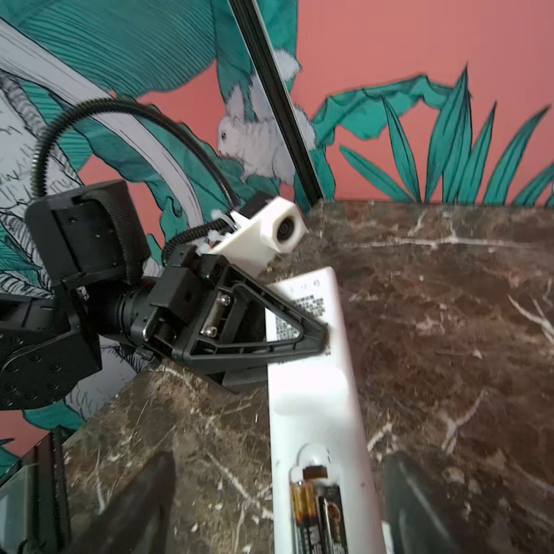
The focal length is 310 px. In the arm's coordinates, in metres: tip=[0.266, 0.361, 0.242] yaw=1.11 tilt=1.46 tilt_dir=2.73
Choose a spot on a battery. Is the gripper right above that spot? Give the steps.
Battery: pixel (306, 520)
Going straight down, the gripper lands at: (339, 546)
Gap right in the image ≈ -0.012 m
Gap up in the image ≈ 0.009 m
Image right, in the arm's axes = (cos(yaw), sin(yaw)) = (cos(1.11), sin(1.11)) = (0.445, 0.896)
Image up, in the arm's axes = (-sin(yaw), cos(yaw)) = (-0.896, 0.445)
Move = gap right * image right + gap up * image up = -0.012 * (0.445, 0.896) + 0.009 * (-0.896, 0.445) = (-0.013, -0.007) m
New position = tip + move = (0.266, 0.361) + (-0.013, -0.007) = (0.253, 0.354) m
Distance to move = sqrt((-0.013)^2 + (-0.007)^2) = 0.015 m
Lined up (within 0.02 m)? 0.015 < 0.02, so yes
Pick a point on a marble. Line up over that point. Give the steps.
Marble: pixel (534, 328)
Going straight down, the gripper lands at: (339, 546)
Gap right in the image ≈ 0.200 m
Gap up in the image ≈ 0.194 m
Image right, in the arm's axes = (cos(yaw), sin(yaw)) = (cos(1.11), sin(1.11)) = (0.445, 0.896)
Image up, in the arm's axes = (-sin(yaw), cos(yaw)) = (-0.896, 0.445)
Move = gap right * image right + gap up * image up = 0.200 * (0.445, 0.896) + 0.194 * (-0.896, 0.445) = (-0.085, 0.266) m
New position = tip + move = (0.266, 0.361) + (-0.085, 0.266) = (0.181, 0.627) m
Distance to move = sqrt((-0.085)^2 + 0.266^2) = 0.279 m
Already lined up (within 0.02 m)? 0.279 >= 0.02, so no
